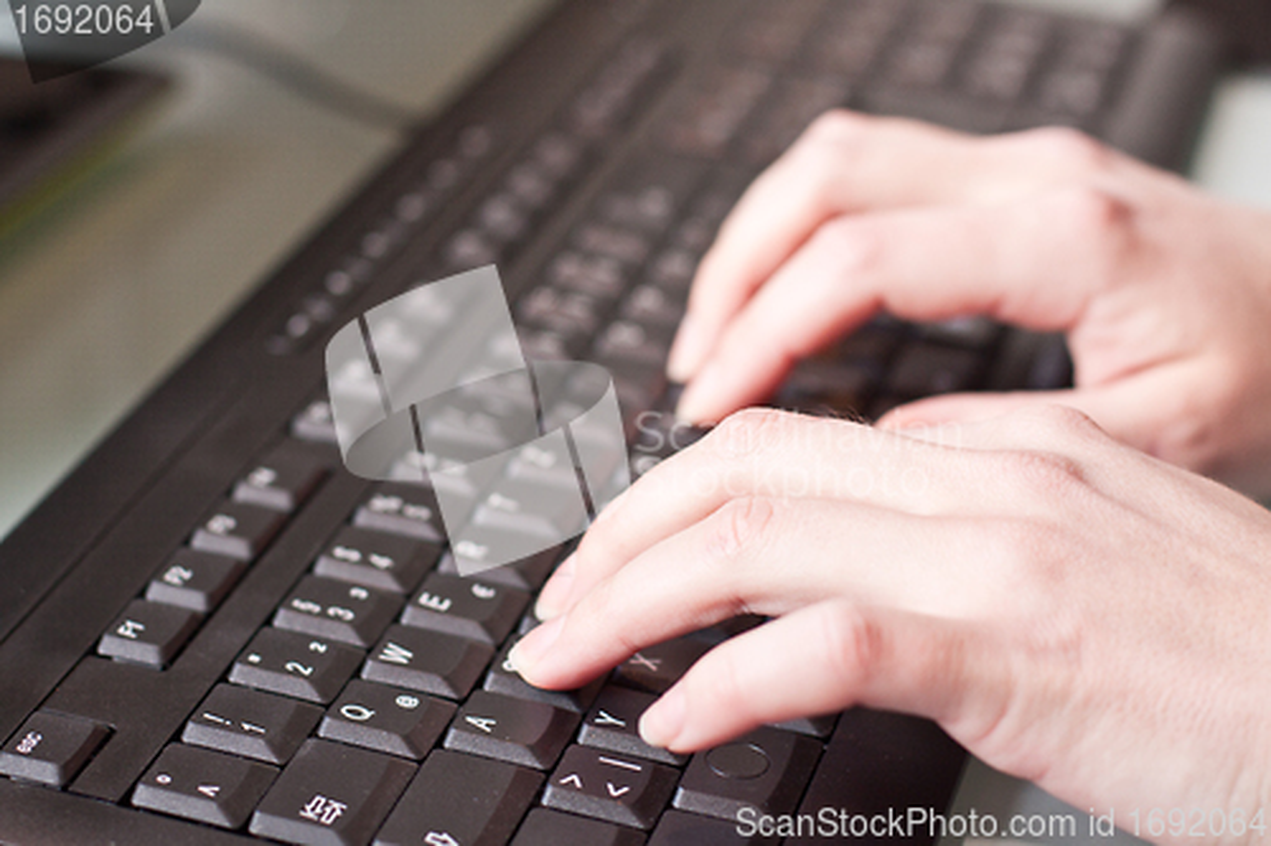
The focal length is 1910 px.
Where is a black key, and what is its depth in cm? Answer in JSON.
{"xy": [461, 801], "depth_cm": 26.6}
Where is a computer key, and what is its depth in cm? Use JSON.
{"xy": [748, 776], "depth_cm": 27.1}
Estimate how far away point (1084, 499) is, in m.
0.286
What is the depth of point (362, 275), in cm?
37.0
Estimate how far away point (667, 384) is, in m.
0.354
